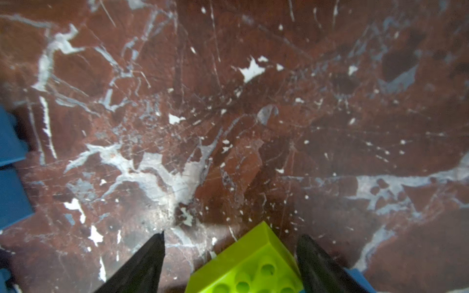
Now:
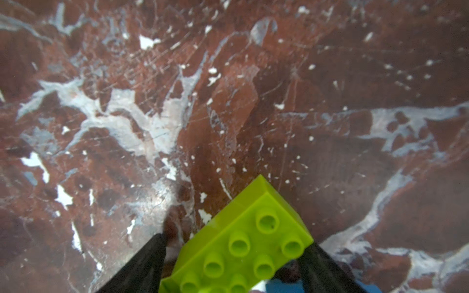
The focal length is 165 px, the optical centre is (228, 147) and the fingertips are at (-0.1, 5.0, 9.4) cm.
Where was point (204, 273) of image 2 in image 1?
out of view
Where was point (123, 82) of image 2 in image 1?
[154, 148]
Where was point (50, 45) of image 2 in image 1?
[98, 118]
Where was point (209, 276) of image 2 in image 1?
out of view
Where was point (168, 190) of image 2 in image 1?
[185, 234]
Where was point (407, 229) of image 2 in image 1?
[393, 276]
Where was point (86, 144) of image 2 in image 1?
[119, 193]
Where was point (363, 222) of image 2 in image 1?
[353, 269]
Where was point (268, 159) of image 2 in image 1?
[270, 212]
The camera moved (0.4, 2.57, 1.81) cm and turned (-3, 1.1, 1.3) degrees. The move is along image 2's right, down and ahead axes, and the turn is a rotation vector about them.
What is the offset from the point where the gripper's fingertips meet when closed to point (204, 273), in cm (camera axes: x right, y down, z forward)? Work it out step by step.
Match in image 1: out of view, so can't triangulate
Depth ≈ 7.5 cm
Right of the camera ≈ -1.1 cm
Down from the camera ≈ 5.3 cm
Offset = (right, down, depth) - fingertips = (-1.1, 5.3, 7.5) - (-0.1, 5.0, 9.4) = (-1.0, 0.3, -1.9) cm
If I closed now, would that point be between the fingertips? yes
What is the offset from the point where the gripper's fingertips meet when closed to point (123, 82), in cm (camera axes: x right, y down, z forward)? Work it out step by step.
Match in image 1: (154, 148)
Lens distortion: small
Corrected for the turn = (154, 148) rotated by (3, -1.1, -1.3) degrees = (150, 141)
Disparity in y = 141 - 82 = 59 px
Pixels from centre = 141 - 147 = -6 px
Depth = (focal length * move down - pixels from centre * move ahead) / disparity = (165 * 2.57 - (-6) * 1.81) / 59 = (424.05 - (-10.86)) / 59 = 434.91 / 59 = 7.4 cm
Right of the camera ≈ -4.7 cm
Down from the camera ≈ -2.7 cm
Offset = (right, down, depth) - fingertips = (-4.7, -2.7, 7.4) - (-0.1, 5.0, 9.4) = (-4.6, -7.7, -2.0) cm
If I closed now, would that point be between the fingertips? no
